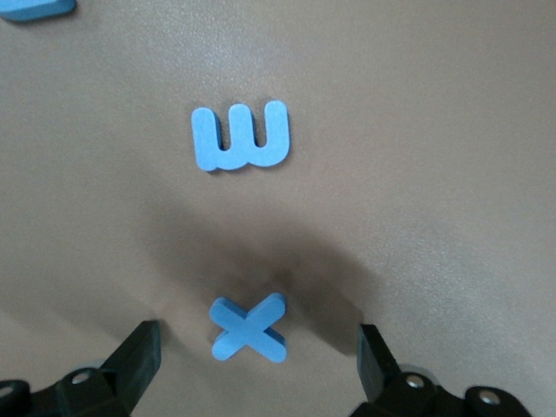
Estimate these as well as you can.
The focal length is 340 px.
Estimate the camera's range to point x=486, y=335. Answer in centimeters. 14.9 cm, roughly.
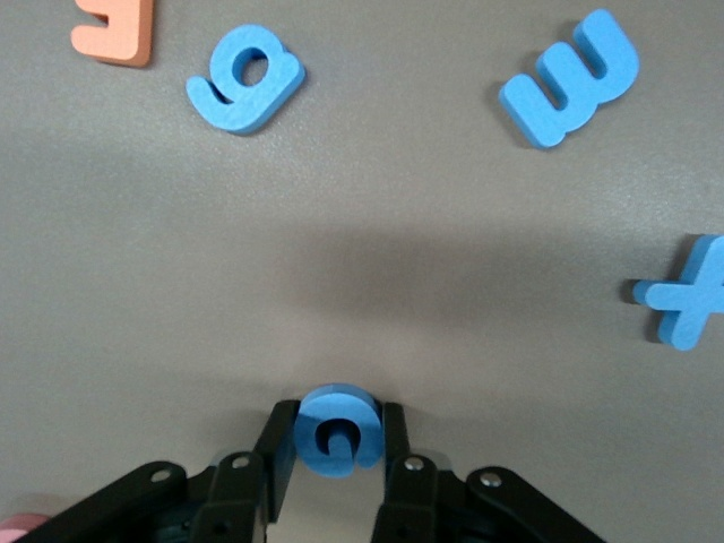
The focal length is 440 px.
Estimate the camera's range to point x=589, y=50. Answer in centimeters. 12.9 cm, roughly.
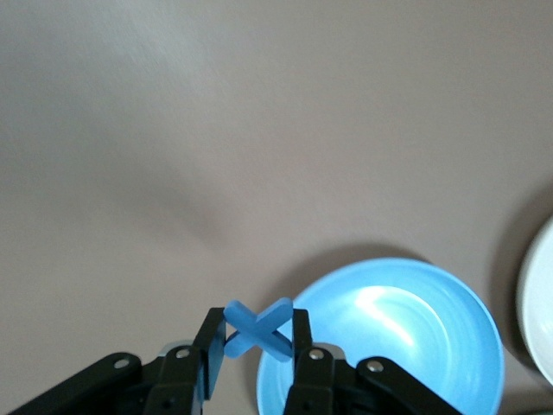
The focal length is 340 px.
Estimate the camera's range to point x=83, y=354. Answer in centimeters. 25.7 cm, roughly.
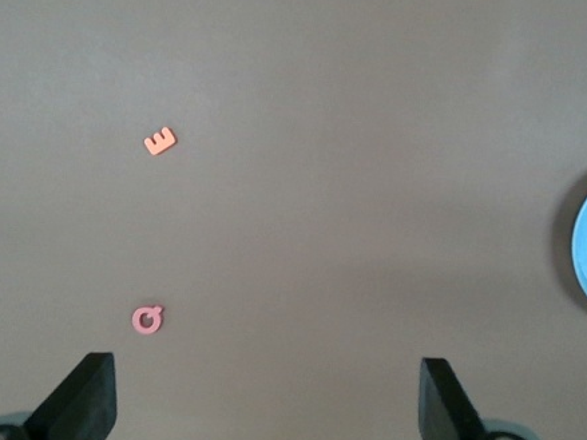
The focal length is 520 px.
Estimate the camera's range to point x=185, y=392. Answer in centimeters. 63.5 cm, roughly.
